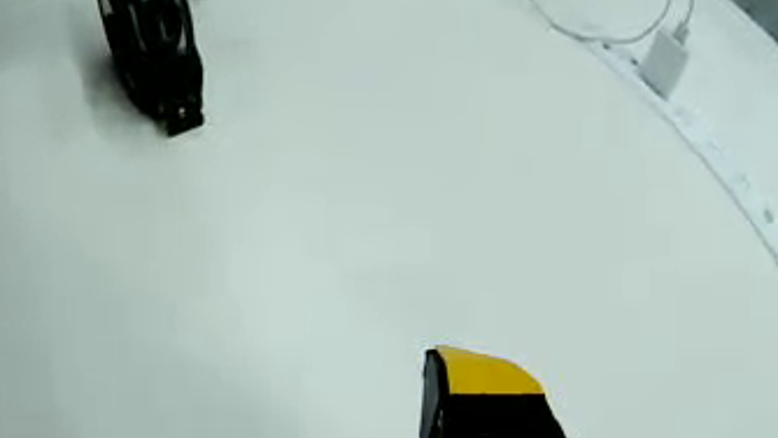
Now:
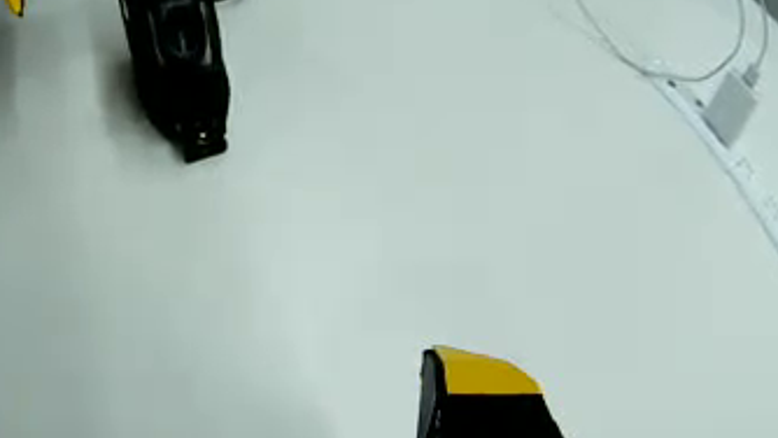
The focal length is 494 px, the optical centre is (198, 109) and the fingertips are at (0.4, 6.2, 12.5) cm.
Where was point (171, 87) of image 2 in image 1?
[150, 71]
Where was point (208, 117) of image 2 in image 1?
[186, 95]
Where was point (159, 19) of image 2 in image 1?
[139, 10]
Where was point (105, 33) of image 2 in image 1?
[82, 31]
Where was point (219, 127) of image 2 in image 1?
[196, 102]
